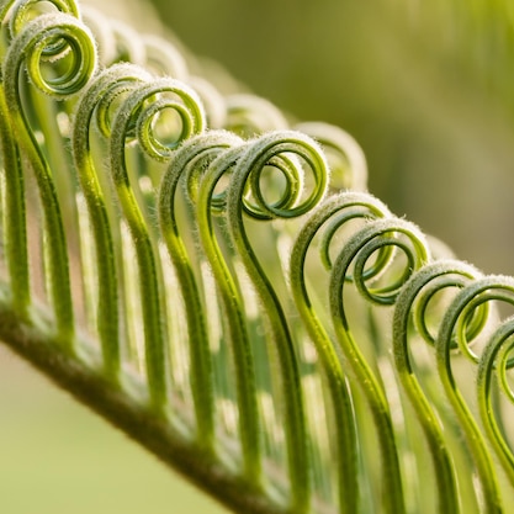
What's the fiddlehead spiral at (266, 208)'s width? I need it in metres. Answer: 0.014
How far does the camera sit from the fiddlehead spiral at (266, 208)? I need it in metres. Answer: 0.249
